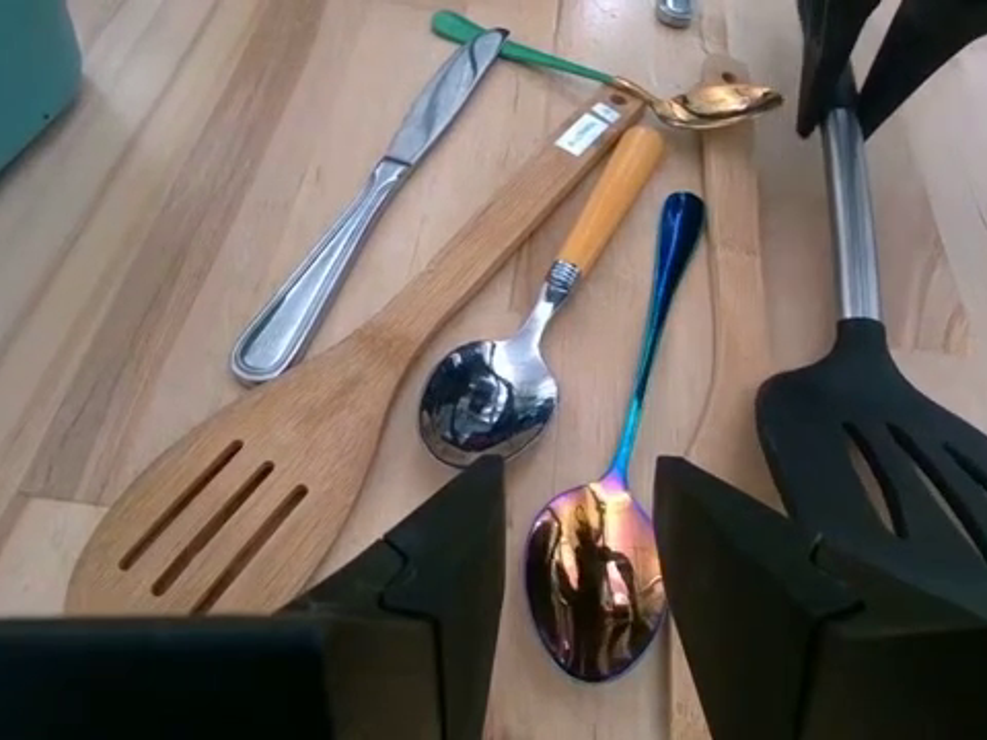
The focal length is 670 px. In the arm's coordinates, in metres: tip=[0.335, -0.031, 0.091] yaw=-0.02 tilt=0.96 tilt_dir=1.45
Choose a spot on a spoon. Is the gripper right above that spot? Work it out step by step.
Spoon: at (595, 576)
Going straight down, the gripper lands at: (515, 632)
Offset right in the picture ≈ 0.020 m
Offset up in the picture ≈ 0.011 m
Picture right, in the arm's axes = (cos(yaw), sin(yaw)) = (cos(-0.02), sin(-0.02)) = (1.000, -0.020)
Picture up, in the arm's axes = (-sin(yaw), cos(yaw)) = (0.020, 1.000)
Move = offset right × picture right + offset up × picture up = 0.020 × (1.000, -0.020) + 0.011 × (0.020, 1.000) = (0.020, 0.011) m
Target = tip + move = (0.335, -0.031) + (0.020, 0.011) = (0.355, -0.020) m
Length of the move = √(0.020² + 0.011²) = 0.023 m
Lined up (within 0.02 m)? 0.023 ≥ 0.02, so no
